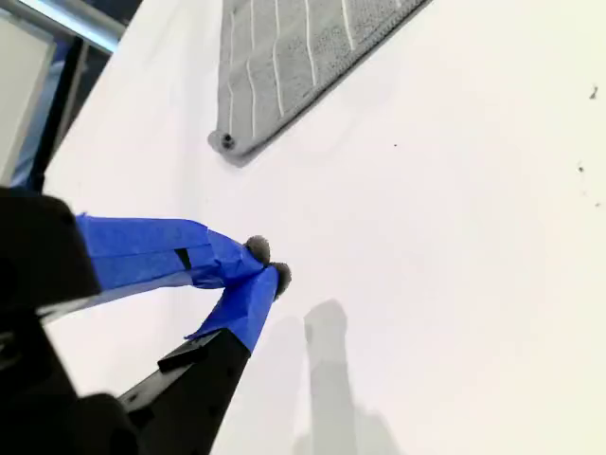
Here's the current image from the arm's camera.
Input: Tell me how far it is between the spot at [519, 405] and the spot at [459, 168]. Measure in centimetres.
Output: 6.9cm
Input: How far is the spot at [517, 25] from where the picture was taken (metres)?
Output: 0.135m
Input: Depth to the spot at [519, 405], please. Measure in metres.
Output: 0.101m
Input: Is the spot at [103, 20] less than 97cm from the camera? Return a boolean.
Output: False
